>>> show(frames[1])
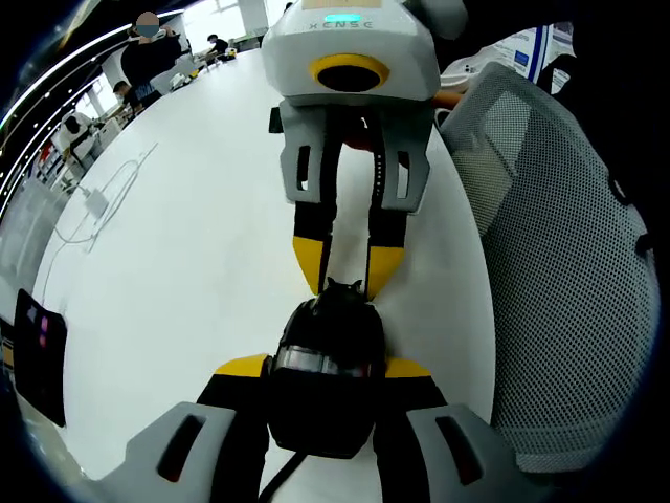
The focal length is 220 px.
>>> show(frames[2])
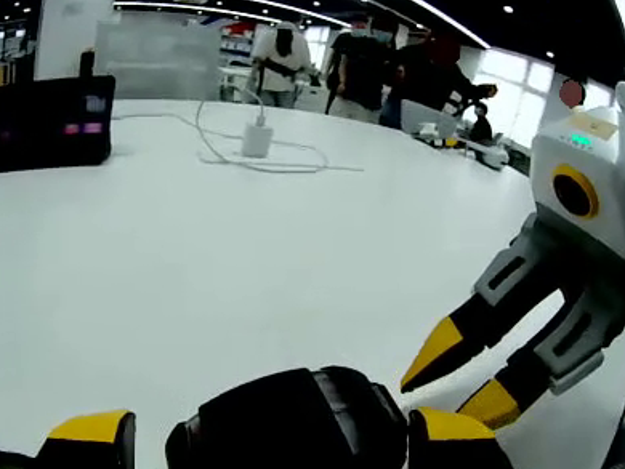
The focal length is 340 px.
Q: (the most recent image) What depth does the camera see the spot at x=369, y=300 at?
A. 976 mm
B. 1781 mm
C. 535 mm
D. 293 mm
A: D
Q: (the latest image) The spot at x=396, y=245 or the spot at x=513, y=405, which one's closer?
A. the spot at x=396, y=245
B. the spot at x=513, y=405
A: B
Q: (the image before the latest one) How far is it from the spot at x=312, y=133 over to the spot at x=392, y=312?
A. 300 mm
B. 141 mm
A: B
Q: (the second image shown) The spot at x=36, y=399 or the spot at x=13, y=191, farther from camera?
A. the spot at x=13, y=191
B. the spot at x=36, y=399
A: A
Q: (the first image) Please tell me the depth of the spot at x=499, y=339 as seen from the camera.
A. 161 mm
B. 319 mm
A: A
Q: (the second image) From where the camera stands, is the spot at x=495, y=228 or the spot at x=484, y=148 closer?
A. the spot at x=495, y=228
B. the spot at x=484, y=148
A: A
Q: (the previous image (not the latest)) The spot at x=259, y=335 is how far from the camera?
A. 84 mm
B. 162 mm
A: B
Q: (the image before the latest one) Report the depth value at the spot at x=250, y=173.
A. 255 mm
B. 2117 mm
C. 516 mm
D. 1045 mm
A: A
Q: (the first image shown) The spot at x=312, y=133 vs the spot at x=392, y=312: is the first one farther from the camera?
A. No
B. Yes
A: A
